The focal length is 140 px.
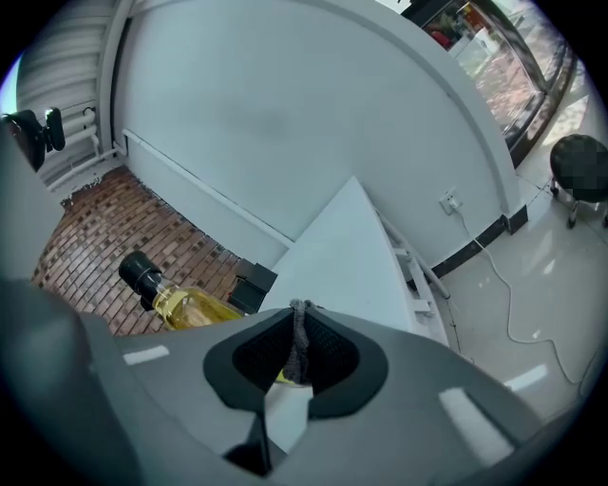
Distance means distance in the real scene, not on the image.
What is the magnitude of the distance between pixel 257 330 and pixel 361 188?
1.093 ft

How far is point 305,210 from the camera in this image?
577 millimetres

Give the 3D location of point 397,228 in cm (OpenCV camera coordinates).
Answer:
(37.5, -4.4, 51.1)

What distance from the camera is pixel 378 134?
340 mm

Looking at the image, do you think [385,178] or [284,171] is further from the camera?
[284,171]

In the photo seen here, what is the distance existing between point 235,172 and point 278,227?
315mm

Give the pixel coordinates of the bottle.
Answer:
(181,306)

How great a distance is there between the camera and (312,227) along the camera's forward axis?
0.538 metres

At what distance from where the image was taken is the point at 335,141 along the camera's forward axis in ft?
1.279

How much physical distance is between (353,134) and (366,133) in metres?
0.037

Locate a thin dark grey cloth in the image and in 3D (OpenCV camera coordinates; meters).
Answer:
(301, 332), at (-0.002, 0.072, 0.099)

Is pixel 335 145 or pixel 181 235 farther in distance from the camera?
pixel 181 235

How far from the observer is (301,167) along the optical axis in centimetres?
47.2

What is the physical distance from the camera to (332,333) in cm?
7.4

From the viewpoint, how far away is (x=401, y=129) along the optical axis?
0.309 meters

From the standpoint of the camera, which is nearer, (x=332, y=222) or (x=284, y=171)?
(x=332, y=222)

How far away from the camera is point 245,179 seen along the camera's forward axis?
55.7cm

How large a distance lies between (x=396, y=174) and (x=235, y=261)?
3.187ft

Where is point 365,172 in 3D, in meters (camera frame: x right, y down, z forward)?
(0.202, -0.220, 0.423)
